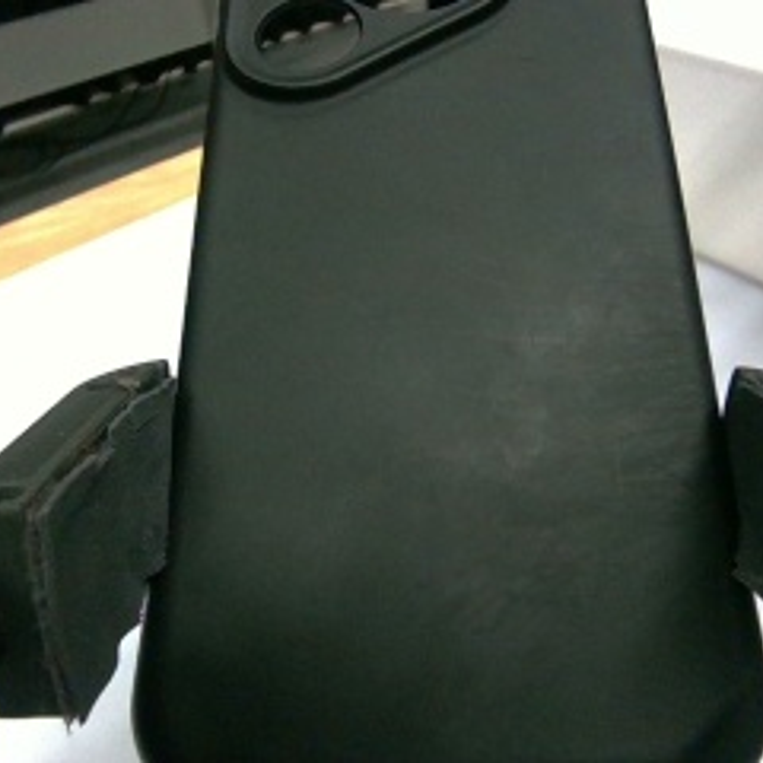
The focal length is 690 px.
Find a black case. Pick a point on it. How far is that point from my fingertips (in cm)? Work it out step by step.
Where the fingertips would meet: at (440, 428), depth ≈ 11.4 cm
Black case: at (449, 592), depth ≈ 7.8 cm
Forward = object depth − fingertip depth = 7.8 − 11.4 = -3.6 cm
Right of the fingertips ≈ -0.2 cm
Down from the fingertips ≈ 1.6 cm
Straight-line distance = √(forward² + right² + down²) = √((-3.6)² + (-0.2)² + 1.6²) = 3.9 cm
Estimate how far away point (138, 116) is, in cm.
198.2
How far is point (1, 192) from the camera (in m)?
1.719
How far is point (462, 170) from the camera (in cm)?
9.4
